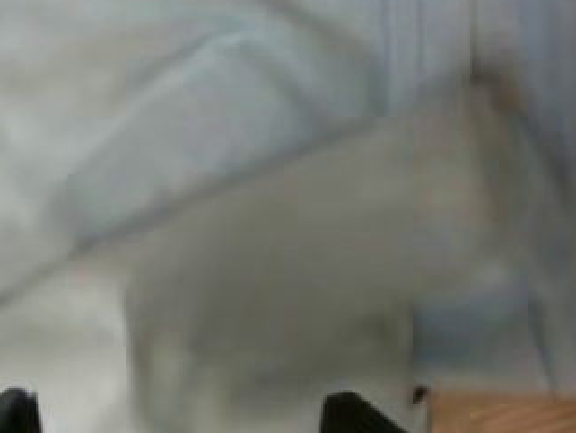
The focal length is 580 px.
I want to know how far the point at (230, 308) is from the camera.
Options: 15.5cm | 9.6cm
15.5cm
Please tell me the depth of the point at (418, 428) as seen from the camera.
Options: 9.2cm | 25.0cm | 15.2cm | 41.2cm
15.2cm
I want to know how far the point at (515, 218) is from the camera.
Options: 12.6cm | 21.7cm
12.6cm
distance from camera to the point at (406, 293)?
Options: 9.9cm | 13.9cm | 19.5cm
13.9cm
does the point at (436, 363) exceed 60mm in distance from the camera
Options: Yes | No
Yes
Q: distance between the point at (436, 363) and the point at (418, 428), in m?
0.020m
